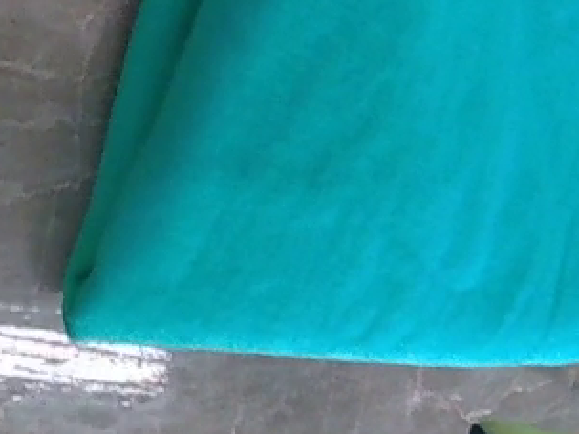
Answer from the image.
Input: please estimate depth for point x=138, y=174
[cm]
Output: 11.4 centimetres
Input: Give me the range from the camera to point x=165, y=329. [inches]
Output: 4.8 inches
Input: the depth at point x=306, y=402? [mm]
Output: 163 millimetres
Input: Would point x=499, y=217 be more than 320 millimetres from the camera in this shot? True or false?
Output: false
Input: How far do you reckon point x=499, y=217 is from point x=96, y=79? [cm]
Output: 8.6 centimetres
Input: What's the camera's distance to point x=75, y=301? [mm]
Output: 114 millimetres
